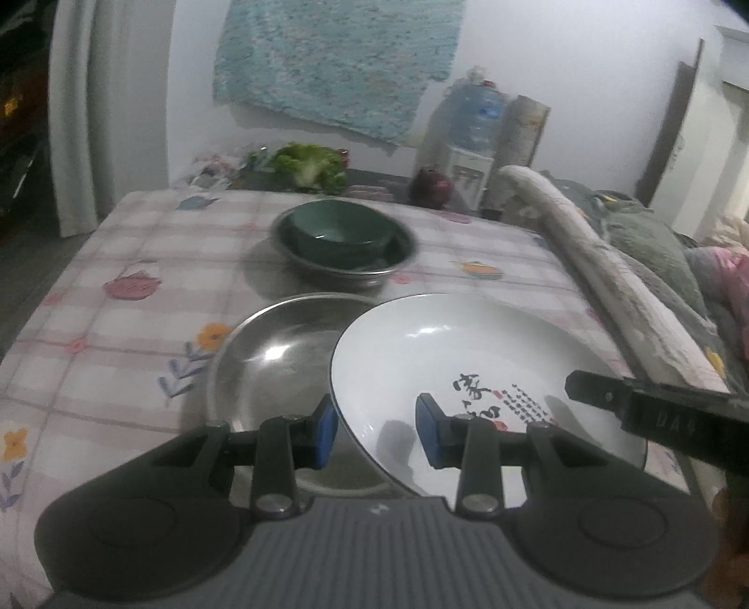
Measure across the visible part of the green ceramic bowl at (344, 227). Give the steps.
Real span ≈ 10.9 cm
Edges: (289, 225), (388, 243)
Apparent span = sqrt((388 - 289)^2 + (243 - 225)^2) = 101 px
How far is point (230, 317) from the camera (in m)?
0.315
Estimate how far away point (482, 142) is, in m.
1.775
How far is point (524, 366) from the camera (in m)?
0.211
